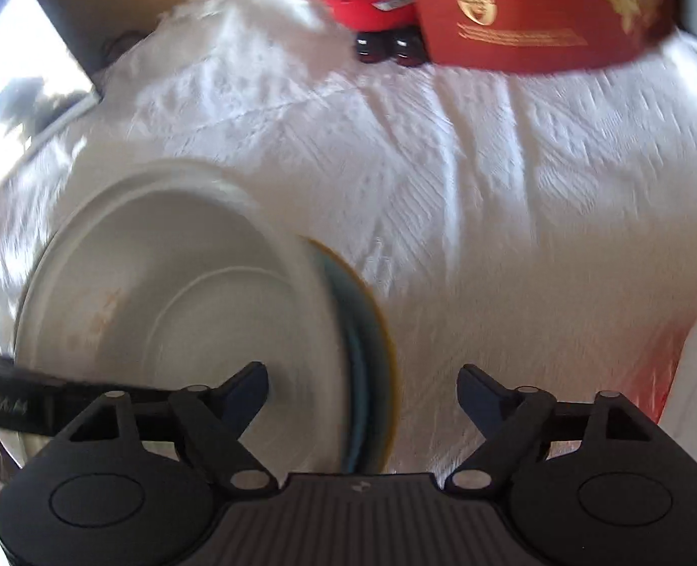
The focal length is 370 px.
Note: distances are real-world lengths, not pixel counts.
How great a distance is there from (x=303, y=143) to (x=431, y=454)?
25.1 cm

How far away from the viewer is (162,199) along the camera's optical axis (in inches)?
4.43

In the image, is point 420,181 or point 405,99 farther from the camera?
point 405,99

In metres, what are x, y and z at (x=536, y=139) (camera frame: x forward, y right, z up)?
(0.219, 0.129, 0.099)

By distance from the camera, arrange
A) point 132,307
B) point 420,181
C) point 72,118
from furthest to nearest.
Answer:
1. point 72,118
2. point 420,181
3. point 132,307

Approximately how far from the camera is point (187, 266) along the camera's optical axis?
0.442ft

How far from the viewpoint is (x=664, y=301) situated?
150 millimetres

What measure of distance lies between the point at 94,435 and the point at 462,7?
319mm

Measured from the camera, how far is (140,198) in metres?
0.11

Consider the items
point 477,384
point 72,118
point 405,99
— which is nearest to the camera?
point 477,384

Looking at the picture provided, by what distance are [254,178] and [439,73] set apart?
0.18m

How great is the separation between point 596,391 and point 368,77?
0.31 m

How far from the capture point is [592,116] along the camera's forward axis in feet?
0.69

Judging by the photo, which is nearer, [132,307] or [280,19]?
[132,307]

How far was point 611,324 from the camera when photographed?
0.16 m

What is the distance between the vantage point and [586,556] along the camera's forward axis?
33 mm

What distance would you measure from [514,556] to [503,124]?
10.40 inches

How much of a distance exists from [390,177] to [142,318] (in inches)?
7.22

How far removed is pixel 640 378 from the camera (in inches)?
5.60

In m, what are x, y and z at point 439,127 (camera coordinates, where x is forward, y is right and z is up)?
(0.251, 0.067, 0.114)

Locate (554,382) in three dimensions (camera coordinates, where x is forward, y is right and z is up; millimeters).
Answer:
(161, 102, -50)

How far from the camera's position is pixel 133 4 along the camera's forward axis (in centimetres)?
34.6

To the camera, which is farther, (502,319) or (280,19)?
(280,19)
